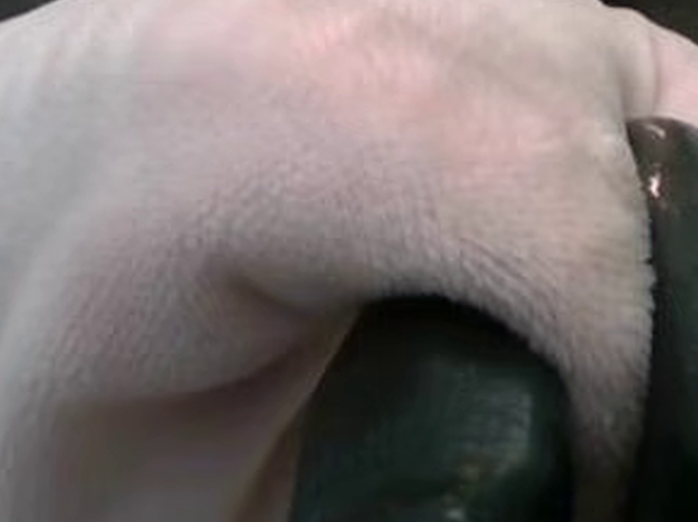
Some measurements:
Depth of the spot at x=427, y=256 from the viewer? ~59 millimeters
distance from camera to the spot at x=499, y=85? ~65 millimeters
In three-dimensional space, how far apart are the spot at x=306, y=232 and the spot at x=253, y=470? ~24 millimeters
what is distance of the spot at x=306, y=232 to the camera ~62 millimeters
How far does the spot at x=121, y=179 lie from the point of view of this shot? ~70 millimeters
